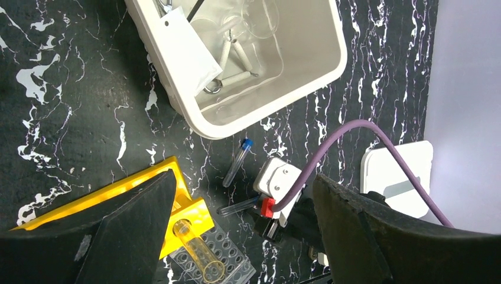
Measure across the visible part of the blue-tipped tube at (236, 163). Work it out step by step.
Actual span: about 8.6 cm
Opposite edges: (224, 187), (250, 139)
Apparent span = sqrt((250 - 224)^2 + (187 - 139)^2) = 55 px
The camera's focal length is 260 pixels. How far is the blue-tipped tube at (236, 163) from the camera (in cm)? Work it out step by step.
Depth = focal length * actual span / apparent span = 260 * 8.6 / 55 = 40.7 cm
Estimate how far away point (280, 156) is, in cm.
45.8
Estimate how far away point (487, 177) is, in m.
0.615
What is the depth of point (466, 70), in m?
0.647
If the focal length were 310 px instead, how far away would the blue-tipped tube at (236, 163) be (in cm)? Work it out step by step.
Depth = focal length * actual span / apparent span = 310 * 8.6 / 55 = 48.5 cm
